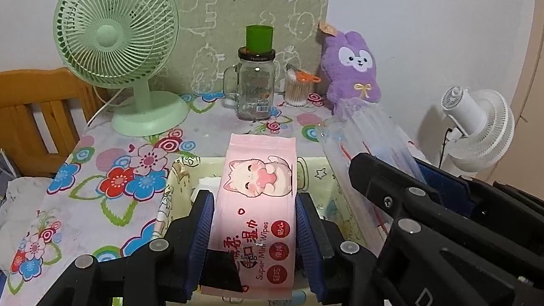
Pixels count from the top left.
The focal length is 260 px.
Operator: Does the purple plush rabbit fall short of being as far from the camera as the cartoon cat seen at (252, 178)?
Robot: no
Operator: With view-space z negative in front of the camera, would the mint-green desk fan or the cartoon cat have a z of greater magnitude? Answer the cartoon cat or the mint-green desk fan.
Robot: the mint-green desk fan
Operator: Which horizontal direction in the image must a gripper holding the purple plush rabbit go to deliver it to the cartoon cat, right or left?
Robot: left
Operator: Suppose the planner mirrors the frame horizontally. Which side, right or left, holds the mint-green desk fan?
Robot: right
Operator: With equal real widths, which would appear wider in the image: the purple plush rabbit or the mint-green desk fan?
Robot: the mint-green desk fan
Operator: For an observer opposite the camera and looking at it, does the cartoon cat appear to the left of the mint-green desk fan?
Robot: yes
